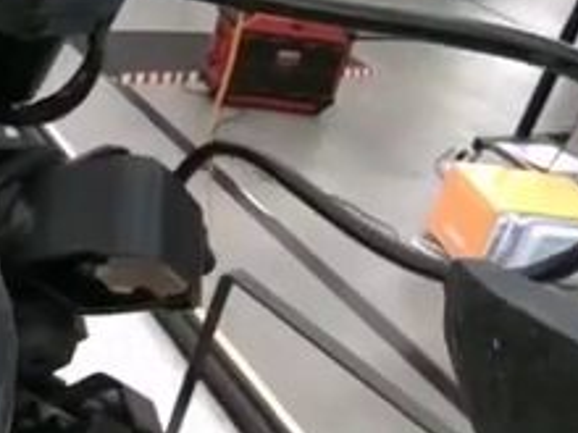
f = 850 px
How far does the surface at [24, 352] sit from the surface at [190, 376]? Report lengths in m.
Answer: 0.16 m.
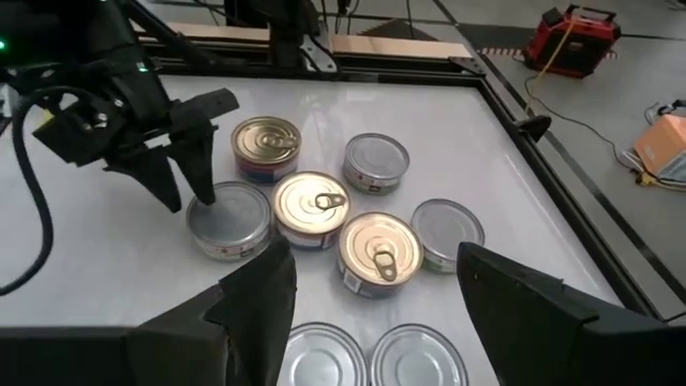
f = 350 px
How far does the surface at [210, 45] sit from the surface at [294, 89]? Report lengths in m.
Answer: 0.18 m.
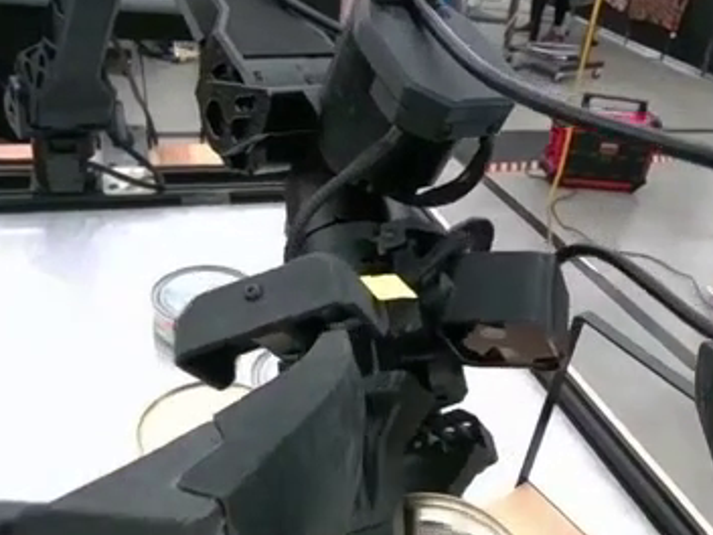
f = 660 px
How far does the surface at [705, 294] sit from the surface at [383, 140]? Report lengths in m.
Answer: 2.45 m.
